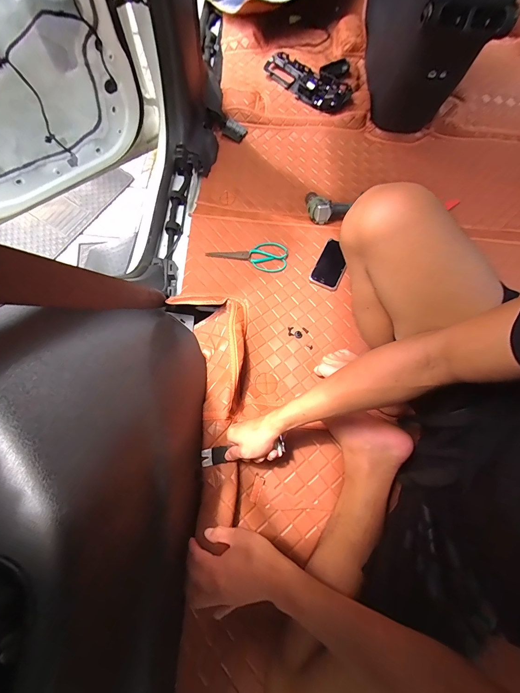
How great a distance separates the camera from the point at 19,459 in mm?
248

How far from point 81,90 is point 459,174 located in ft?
3.800

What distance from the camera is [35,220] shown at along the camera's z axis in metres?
1.360

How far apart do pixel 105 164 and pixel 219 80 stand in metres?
0.515

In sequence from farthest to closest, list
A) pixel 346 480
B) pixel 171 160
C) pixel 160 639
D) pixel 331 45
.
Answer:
pixel 331 45 > pixel 171 160 > pixel 346 480 > pixel 160 639

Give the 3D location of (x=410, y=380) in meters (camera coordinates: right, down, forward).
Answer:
(0.199, 0.047, 0.415)

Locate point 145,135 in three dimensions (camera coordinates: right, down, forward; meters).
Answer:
(-0.393, -0.718, 1.044)

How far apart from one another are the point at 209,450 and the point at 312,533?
242 mm

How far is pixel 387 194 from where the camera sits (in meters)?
0.376

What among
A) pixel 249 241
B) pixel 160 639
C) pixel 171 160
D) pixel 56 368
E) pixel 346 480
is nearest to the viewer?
pixel 56 368

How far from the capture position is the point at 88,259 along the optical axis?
4.167 feet

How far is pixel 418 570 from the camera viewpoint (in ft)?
1.465

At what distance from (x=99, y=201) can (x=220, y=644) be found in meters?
1.692

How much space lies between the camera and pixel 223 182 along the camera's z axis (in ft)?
3.305

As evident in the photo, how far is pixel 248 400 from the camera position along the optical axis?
68.2 centimetres

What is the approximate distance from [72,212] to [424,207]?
1532 mm

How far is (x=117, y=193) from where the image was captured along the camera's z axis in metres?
1.475

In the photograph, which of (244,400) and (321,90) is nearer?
(244,400)

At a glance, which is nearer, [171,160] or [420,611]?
[420,611]

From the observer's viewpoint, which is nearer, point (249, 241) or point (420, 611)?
point (420, 611)

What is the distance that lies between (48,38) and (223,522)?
1.012m

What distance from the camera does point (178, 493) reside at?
0.447 m

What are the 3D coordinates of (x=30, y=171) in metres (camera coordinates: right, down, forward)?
(-0.629, -0.476, 0.821)
